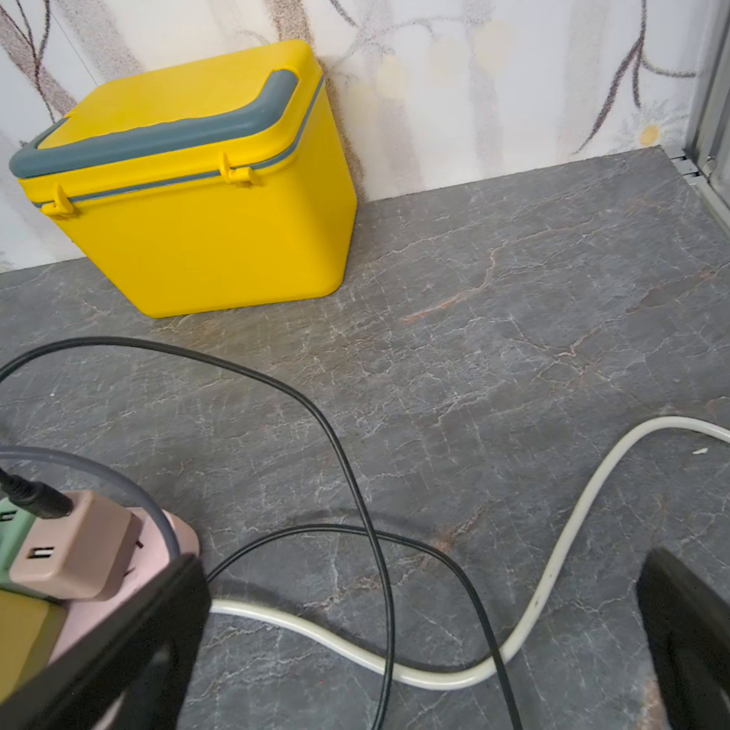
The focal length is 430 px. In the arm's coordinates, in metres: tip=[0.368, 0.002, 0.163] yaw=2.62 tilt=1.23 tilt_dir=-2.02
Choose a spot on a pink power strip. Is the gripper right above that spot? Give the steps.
Pink power strip: at (84, 611)
Going straight down, the gripper lands at: (480, 683)
Error right in the picture ~ -0.205 m
Error up in the picture ~ 0.029 m
Picture right, in the arm's axes = (cos(yaw), sin(yaw)) = (cos(2.62), sin(2.62)) = (-0.867, 0.498)
Picture up, in the arm's axes = (-sin(yaw), cos(yaw)) = (-0.498, -0.867)
Move = error right * picture right + error up * picture up = -0.205 * (-0.867, 0.498) + 0.029 * (-0.498, -0.867) = (0.163, -0.127) m
Target = tip + move = (0.368, 0.002) + (0.163, -0.127) = (0.531, -0.125) m
Distance to move = sqrt(0.163**2 + (-0.127)**2) = 0.207 m
Lined up (within 0.02 m)? 0.207 >= 0.02, so no
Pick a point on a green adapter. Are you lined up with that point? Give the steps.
Green adapter: at (7, 524)
Going straight down, the gripper lands at: (480, 683)
Error right in the picture ~ -0.227 m
Error up in the picture ~ 0.056 m
Picture right, in the arm's axes = (cos(yaw), sin(yaw)) = (cos(2.62), sin(2.62)) = (-0.867, 0.498)
Picture up, in the arm's axes = (-sin(yaw), cos(yaw)) = (-0.498, -0.867)
Move = error right * picture right + error up * picture up = -0.227 * (-0.867, 0.498) + 0.056 * (-0.498, -0.867) = (0.169, -0.162) m
Target = tip + move = (0.368, 0.002) + (0.169, -0.162) = (0.537, -0.160) m
Distance to move = sqrt(0.169**2 + (-0.162)**2) = 0.234 m
Lined up (within 0.02 m)? 0.234 >= 0.02, so no
